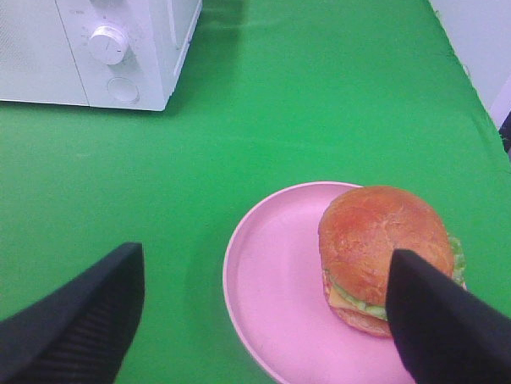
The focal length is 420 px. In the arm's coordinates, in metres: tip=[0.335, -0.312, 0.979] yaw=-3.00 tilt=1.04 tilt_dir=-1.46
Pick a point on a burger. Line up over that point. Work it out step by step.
Burger: at (385, 252)
Where the gripper would land: below the picture
Offset right in the picture: about 0.095 m
Offset up in the picture: about 0.090 m
Picture right, in the arm's axes = (cos(yaw), sin(yaw)) = (cos(-3.00), sin(-3.00)) = (-0.990, -0.141)
Picture up, in the arm's axes = (-sin(yaw), cos(yaw)) = (0.141, -0.990)
Move = offset right * picture right + offset up * picture up = 0.095 * (-0.990, -0.141) + 0.090 * (0.141, -0.990) = (-0.081, -0.102) m
New position = tip + move = (0.335, -0.312) + (-0.081, -0.102) = (0.254, -0.414) m
Length of the move = sqrt((-0.081)^2 + (-0.102)^2) = 0.130 m
Lined up before the move (within 0.02 m)? 0.130 >= 0.02, so no
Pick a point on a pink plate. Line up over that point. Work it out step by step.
Pink plate: at (279, 292)
Where the gripper would land: below the picture
Offset right in the picture: about 0.026 m
Offset up in the picture: about 0.094 m
Picture right, in the arm's axes = (cos(yaw), sin(yaw)) = (cos(-3.00), sin(-3.00)) = (-0.990, -0.141)
Picture up, in the arm's axes = (-sin(yaw), cos(yaw)) = (0.141, -0.990)
Move = offset right * picture right + offset up * picture up = 0.026 * (-0.990, -0.141) + 0.094 * (0.141, -0.990) = (-0.012, -0.097) m
New position = tip + move = (0.335, -0.312) + (-0.012, -0.097) = (0.323, -0.409) m
Length of the move = sqrt((-0.012)^2 + (-0.097)^2) = 0.098 m
Lined up before the move (within 0.02 m)? 0.098 >= 0.02, so no
